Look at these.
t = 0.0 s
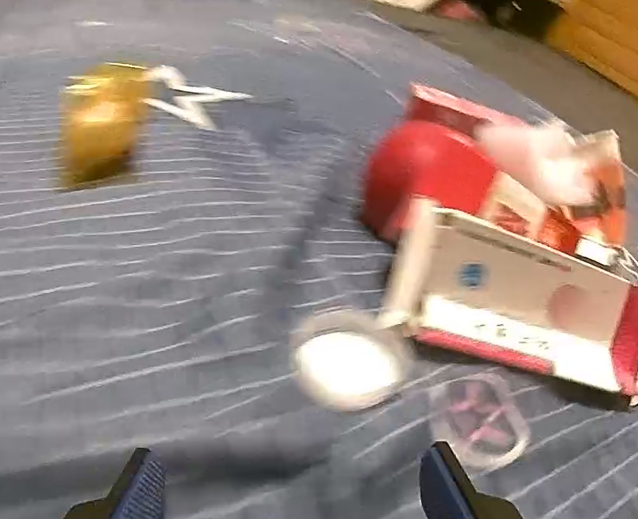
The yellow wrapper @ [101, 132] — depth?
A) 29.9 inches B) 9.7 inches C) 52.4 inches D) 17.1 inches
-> B
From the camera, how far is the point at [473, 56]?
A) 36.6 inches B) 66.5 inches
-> A
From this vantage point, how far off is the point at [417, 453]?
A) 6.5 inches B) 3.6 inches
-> A
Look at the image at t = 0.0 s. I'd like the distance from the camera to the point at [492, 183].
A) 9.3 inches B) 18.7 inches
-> A
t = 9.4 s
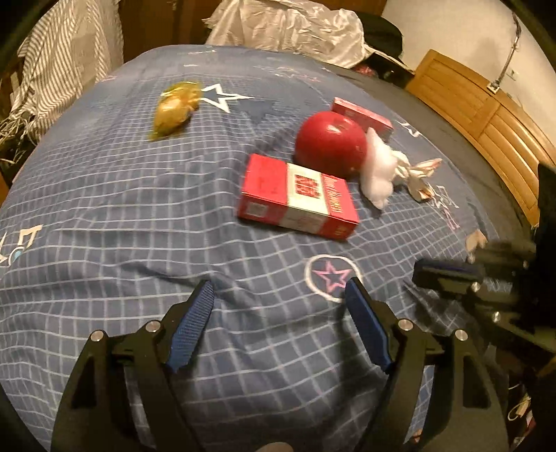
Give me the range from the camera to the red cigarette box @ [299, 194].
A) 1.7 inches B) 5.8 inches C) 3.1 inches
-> B
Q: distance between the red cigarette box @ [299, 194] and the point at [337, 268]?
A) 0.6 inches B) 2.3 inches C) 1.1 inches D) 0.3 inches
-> B
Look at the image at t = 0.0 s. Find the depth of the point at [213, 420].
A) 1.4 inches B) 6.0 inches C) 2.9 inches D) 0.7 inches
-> B
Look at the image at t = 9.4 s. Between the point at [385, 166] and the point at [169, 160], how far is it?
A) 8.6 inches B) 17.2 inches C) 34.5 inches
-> A
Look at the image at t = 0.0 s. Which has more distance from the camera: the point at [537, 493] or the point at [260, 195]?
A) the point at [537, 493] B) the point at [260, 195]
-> B
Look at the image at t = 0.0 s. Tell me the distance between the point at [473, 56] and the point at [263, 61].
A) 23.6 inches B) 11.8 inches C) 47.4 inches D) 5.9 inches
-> A
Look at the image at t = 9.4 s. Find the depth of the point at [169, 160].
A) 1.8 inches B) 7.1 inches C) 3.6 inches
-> B
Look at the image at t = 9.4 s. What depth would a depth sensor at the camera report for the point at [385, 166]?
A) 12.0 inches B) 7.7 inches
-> B
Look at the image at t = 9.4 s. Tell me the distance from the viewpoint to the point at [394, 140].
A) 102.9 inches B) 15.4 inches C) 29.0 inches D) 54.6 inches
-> B
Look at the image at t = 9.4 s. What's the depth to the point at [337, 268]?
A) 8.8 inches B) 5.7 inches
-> B
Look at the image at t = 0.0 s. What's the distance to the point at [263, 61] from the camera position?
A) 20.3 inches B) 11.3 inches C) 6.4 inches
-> A
